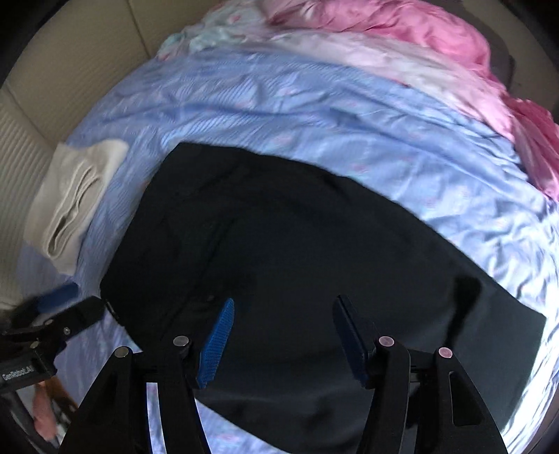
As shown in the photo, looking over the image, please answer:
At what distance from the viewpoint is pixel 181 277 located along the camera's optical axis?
0.639 feet

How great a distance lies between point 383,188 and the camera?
0.735 ft

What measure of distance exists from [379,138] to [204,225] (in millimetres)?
244

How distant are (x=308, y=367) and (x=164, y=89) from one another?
1.648 feet

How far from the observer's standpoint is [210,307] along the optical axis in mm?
182

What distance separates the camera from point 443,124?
25.4 centimetres

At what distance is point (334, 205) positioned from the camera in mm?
204

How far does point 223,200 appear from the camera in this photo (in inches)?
8.43

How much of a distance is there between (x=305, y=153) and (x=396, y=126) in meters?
0.143

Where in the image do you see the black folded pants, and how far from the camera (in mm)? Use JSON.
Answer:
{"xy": [314, 244], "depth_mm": 196}

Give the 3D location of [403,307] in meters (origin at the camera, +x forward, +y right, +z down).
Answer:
(0.176, 0.116, 0.065)

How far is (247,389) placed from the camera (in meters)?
0.153

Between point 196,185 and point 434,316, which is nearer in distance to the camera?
point 434,316

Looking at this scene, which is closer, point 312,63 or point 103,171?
point 103,171

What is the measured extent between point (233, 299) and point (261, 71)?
0.359 metres

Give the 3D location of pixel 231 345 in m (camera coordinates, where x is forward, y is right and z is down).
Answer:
(0.169, -0.045, 0.092)

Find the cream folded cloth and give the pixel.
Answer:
(73,195)

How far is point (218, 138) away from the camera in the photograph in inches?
10.24

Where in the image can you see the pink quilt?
(401, 24)

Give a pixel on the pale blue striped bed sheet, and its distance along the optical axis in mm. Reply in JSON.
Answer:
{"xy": [314, 104], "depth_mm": 259}

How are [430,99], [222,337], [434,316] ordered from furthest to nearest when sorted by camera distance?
1. [430,99]
2. [434,316]
3. [222,337]
